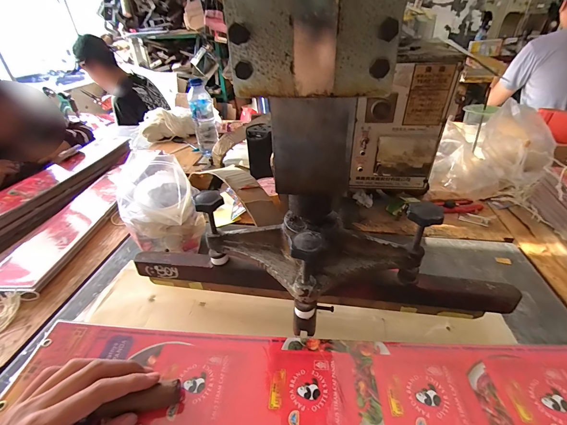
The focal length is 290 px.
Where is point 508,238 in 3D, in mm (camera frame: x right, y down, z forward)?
(431, 49, 547)

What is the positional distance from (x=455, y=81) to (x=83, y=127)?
4.428 feet

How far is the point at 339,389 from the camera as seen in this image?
0.265 m

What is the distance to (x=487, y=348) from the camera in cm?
28.9

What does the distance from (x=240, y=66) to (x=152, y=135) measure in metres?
0.963

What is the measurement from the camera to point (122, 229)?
62.2 centimetres

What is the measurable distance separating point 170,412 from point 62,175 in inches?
28.22

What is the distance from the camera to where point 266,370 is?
0.279 m

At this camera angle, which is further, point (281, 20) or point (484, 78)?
point (484, 78)

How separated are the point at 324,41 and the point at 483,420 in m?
0.329

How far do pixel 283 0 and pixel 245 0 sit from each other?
0.085 ft

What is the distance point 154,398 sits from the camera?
0.249m

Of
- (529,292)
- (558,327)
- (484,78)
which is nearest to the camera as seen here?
(558,327)

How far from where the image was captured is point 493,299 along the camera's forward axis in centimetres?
34.0

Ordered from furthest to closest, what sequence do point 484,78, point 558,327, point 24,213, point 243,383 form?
point 484,78
point 24,213
point 558,327
point 243,383

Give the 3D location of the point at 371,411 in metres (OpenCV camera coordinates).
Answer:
(0.077, 0.174, 0.249)

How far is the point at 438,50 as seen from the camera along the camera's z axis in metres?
0.425

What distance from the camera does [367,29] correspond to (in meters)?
0.190

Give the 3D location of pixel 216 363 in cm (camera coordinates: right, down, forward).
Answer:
(-6.7, 15.2, 28.6)

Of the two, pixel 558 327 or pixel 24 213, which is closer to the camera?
pixel 558 327

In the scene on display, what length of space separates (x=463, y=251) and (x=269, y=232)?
38.8 centimetres

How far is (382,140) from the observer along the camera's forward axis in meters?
0.509

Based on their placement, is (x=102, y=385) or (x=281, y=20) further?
(x=102, y=385)
